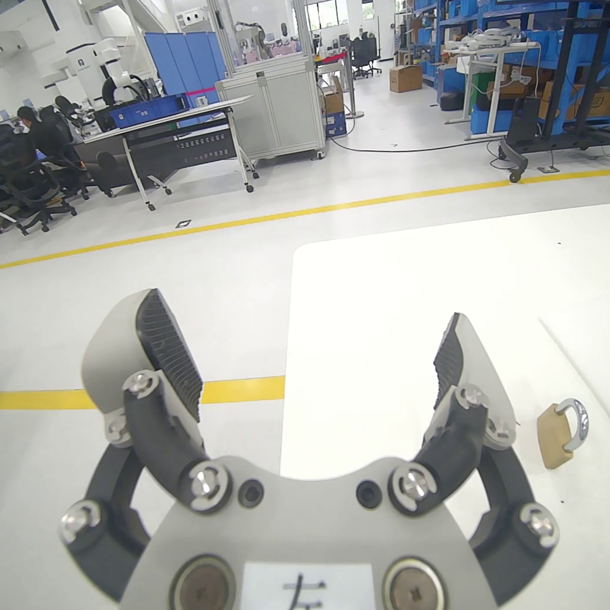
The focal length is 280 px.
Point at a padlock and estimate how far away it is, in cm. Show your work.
Position in the image: (558, 445)
Edges: (556, 404), (571, 458)
Apparent size = sqrt((571 - 556)**2 + (458 - 404)**2) = 56 px
Actual size ~ 4.2 cm
Depth = focal length * actual size / apparent size = 280 * 4.2 / 56 = 21.0 cm
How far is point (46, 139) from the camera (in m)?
3.155
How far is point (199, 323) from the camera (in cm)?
153.4
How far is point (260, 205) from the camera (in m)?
2.411
